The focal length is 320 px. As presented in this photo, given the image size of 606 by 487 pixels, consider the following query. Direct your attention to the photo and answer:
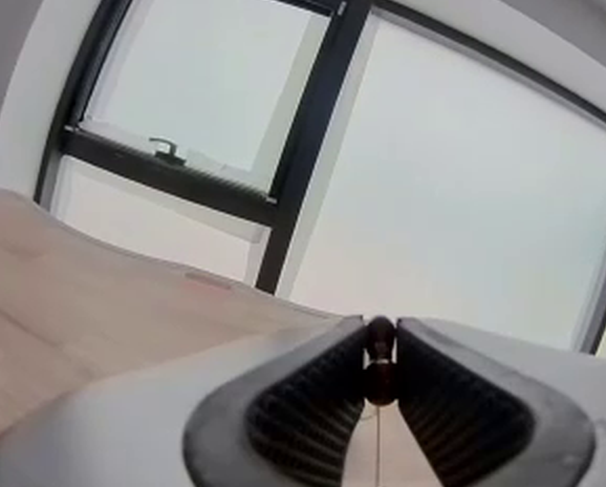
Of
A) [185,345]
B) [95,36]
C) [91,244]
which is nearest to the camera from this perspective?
[185,345]

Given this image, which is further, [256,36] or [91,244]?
[256,36]

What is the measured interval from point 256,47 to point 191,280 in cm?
83.9

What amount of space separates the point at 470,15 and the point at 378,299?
3.792ft

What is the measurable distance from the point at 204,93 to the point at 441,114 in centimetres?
92.4

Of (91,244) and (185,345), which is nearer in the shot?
(185,345)

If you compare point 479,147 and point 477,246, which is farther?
point 477,246

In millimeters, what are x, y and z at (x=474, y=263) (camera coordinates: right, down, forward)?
(716, 111, 1233)

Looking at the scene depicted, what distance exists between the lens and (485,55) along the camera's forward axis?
97.7 cm

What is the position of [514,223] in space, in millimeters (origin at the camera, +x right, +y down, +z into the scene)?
(915, -50, 1194)

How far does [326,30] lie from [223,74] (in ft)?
1.361

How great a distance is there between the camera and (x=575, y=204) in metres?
1.176

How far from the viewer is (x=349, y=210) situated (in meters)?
1.183

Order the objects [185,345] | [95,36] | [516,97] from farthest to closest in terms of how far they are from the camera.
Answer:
1. [516,97]
2. [95,36]
3. [185,345]

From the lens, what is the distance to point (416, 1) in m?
0.880

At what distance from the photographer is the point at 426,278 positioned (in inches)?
48.98

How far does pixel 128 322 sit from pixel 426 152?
3.565 ft

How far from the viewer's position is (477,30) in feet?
2.955

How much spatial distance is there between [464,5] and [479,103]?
16.93 inches

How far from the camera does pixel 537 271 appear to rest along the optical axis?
1248 millimetres

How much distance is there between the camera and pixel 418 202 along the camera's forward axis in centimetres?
117.4

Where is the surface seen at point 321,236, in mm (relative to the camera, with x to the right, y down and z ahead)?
(69, -26, 1206)

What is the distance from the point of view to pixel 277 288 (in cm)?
117.1
